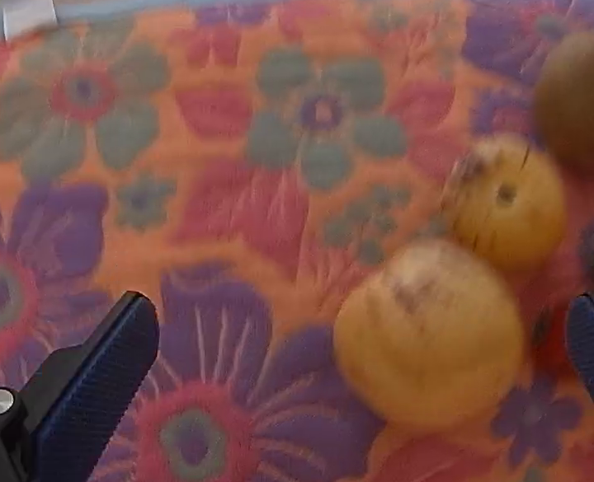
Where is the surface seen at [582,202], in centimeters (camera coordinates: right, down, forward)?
(11.8, -1.3, 18.9)

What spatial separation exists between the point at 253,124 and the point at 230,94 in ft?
0.067

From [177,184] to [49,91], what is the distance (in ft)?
0.305

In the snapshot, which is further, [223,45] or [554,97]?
[223,45]

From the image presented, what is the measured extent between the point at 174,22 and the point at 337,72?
0.093 m

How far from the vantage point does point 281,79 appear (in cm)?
22.1

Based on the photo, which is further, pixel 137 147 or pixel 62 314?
pixel 137 147

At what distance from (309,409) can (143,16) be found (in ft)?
0.698

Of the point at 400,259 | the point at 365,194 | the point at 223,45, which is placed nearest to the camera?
the point at 400,259

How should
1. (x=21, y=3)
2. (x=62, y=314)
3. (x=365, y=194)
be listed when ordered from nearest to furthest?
1. (x=62, y=314)
2. (x=365, y=194)
3. (x=21, y=3)

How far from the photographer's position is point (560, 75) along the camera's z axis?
0.565ft

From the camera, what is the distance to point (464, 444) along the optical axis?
0.486ft

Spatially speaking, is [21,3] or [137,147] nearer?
[137,147]

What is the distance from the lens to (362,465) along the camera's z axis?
0.147 m

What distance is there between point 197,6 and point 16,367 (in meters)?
0.199

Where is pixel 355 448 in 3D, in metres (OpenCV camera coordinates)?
(0.016, 0.065, 0.149)

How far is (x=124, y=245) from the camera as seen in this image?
0.606 feet

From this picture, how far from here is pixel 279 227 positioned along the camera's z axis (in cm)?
18.7

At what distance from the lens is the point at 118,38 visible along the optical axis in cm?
23.9

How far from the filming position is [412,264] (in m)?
0.136

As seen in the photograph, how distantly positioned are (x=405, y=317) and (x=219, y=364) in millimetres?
68

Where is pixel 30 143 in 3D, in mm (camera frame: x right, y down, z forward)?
(-123, -39, 208)

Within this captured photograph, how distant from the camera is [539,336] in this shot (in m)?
0.158
